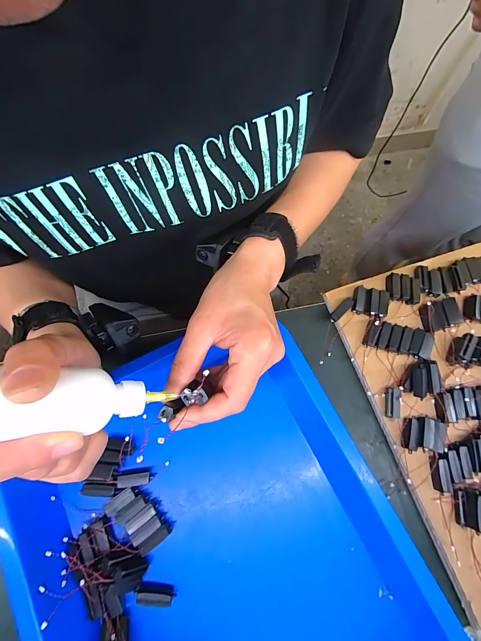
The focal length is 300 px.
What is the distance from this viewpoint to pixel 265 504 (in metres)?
0.271

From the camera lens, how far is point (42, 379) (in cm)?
13.1

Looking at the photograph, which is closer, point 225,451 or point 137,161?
point 137,161

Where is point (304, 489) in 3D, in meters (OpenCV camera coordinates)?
(0.059, 0.155, 0.275)

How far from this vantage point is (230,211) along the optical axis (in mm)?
262

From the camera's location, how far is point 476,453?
267 mm

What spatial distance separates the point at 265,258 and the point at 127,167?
12.3cm

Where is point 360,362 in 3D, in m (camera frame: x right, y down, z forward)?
(0.121, 0.042, 0.303)

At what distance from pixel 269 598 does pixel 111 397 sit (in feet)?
0.768

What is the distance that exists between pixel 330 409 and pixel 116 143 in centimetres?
25.8

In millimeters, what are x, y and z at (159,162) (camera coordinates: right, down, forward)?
(-59, -114, 217)

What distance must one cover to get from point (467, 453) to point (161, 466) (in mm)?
275

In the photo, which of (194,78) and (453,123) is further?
(453,123)

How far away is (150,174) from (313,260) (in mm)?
152

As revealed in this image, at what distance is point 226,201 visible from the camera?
0.825 feet

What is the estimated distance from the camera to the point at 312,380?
0.264 meters

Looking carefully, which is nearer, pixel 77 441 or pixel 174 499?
pixel 77 441

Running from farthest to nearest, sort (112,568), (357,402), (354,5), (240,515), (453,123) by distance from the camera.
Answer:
(453,123) > (357,402) > (240,515) > (112,568) > (354,5)

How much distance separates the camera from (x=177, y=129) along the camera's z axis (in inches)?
7.78

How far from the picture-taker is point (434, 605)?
0.711ft

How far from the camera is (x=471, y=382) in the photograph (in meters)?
0.300

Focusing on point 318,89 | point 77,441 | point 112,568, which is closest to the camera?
point 77,441

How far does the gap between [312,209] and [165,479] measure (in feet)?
0.956
